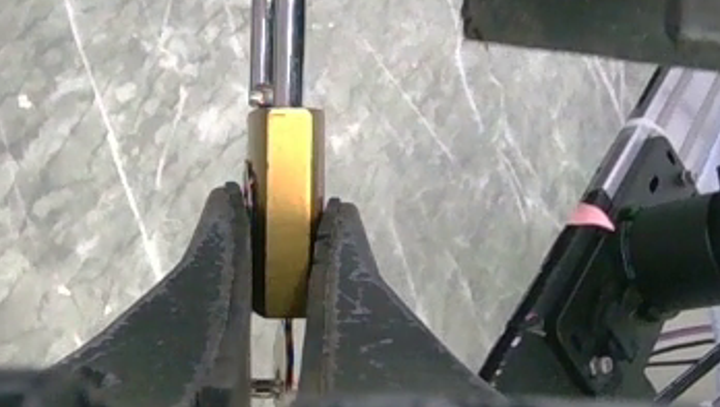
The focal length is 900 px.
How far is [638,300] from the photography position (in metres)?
0.522

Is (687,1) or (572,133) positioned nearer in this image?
(687,1)

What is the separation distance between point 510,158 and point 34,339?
0.930 ft

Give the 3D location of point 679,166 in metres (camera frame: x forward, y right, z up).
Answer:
(0.602, 0.213, 0.026)

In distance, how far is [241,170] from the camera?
0.371 meters

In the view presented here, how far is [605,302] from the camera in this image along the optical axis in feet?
1.652

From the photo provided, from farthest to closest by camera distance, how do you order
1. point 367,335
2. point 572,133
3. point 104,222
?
point 572,133
point 104,222
point 367,335

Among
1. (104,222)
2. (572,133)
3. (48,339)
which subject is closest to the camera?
(48,339)

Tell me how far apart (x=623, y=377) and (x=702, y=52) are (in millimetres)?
432

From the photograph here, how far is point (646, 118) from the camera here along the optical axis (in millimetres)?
604

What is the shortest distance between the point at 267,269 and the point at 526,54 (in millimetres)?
446

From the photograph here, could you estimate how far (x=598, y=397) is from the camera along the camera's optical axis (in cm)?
48.0

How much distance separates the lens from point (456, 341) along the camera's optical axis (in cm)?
43.5

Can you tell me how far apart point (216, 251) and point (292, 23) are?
3.9cm

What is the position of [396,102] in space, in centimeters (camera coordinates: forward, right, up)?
(44.4, 1.8, 5.1)

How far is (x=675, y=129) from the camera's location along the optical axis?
629mm

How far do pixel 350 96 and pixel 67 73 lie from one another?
14.3cm

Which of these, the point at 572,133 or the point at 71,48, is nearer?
the point at 71,48

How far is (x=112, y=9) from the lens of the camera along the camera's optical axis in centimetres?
34.6

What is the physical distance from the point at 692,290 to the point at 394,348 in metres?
0.452

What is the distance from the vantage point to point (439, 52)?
1.565 ft

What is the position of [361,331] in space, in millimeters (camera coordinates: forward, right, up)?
(91, 0, -13)
